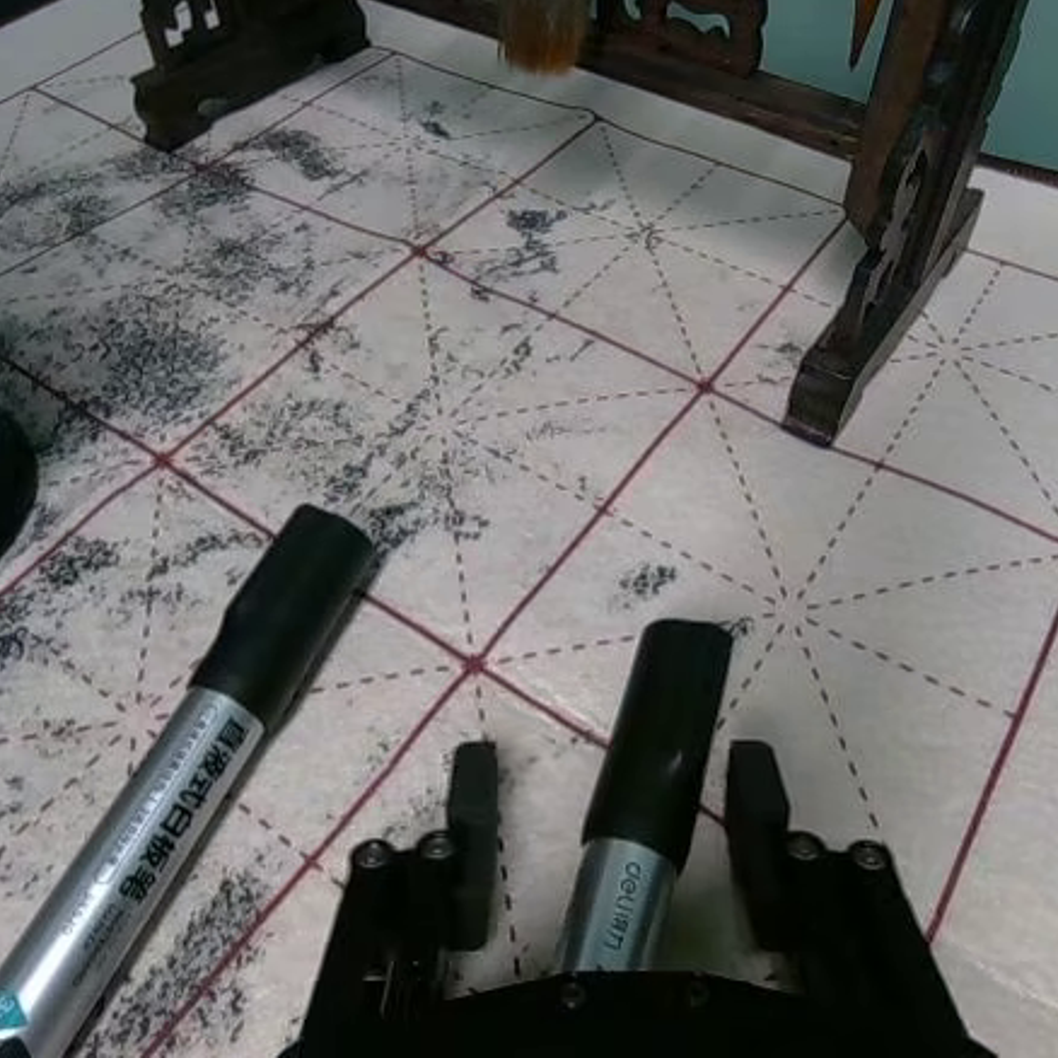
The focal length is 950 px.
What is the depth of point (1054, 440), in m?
0.23
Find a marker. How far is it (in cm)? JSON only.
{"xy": [47, 991], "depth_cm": 14.6}
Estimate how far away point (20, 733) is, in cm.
19.0
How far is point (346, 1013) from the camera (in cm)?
11.4
